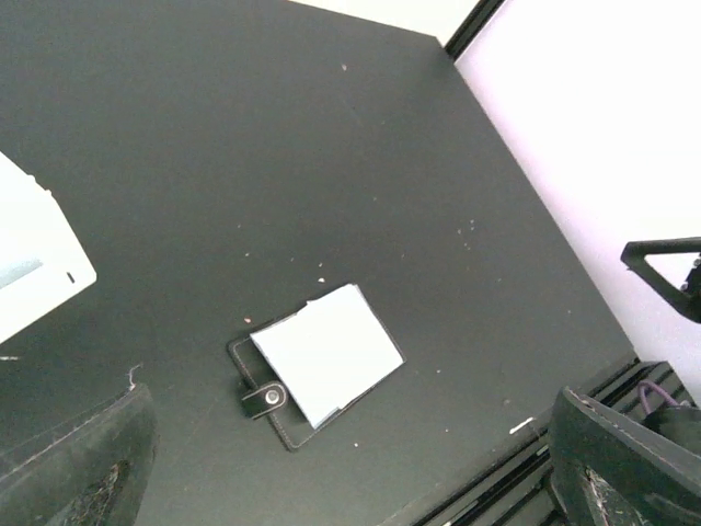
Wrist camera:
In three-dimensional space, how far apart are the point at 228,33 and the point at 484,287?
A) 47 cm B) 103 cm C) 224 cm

A)

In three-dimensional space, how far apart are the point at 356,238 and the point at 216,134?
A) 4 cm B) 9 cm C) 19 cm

C)

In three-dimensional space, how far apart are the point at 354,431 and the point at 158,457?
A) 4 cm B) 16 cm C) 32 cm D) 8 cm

B)

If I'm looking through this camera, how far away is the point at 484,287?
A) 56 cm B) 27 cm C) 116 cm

A)

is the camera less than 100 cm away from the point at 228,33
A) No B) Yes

B)

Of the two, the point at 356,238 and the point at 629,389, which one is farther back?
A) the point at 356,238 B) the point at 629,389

B)

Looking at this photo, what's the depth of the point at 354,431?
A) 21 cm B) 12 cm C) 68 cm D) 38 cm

D)

